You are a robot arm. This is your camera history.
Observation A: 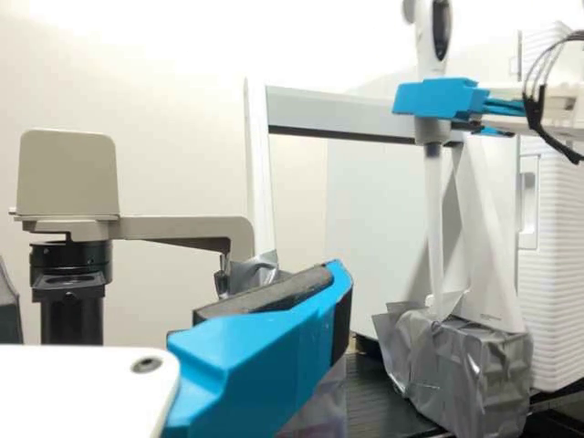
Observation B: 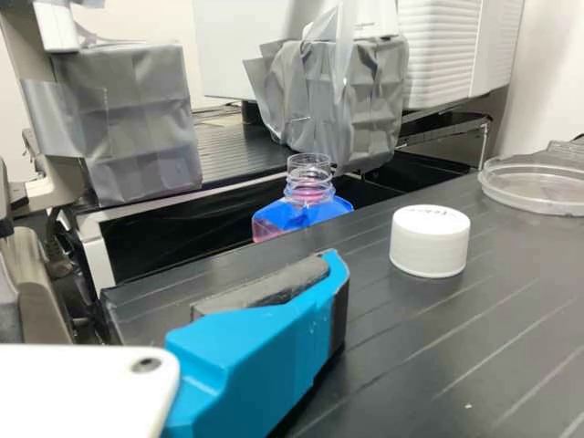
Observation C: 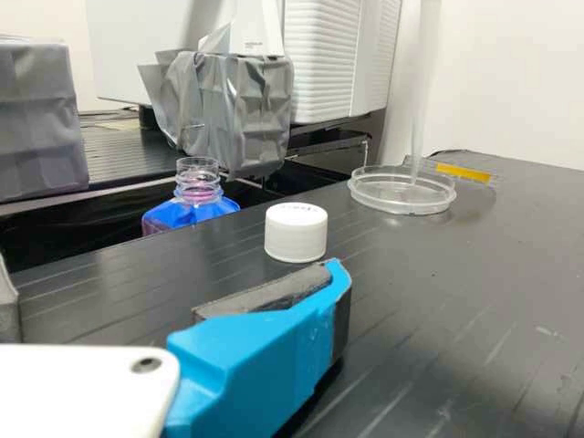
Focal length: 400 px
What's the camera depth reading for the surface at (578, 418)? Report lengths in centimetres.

13.8 centimeters

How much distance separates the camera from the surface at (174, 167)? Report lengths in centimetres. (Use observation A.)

103.6 centimeters

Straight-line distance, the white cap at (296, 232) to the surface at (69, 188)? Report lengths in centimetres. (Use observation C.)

22.0 centimeters

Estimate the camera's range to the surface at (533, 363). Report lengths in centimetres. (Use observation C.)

16.4 centimeters

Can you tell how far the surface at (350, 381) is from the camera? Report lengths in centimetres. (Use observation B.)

14.3 centimeters

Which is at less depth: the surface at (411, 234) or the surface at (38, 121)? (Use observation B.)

the surface at (411, 234)

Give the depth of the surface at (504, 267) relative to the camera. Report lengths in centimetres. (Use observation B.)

21.1 centimeters

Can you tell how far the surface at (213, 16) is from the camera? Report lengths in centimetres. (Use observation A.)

107.2 centimeters

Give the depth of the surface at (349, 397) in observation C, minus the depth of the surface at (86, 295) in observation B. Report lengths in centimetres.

-21.4 centimeters

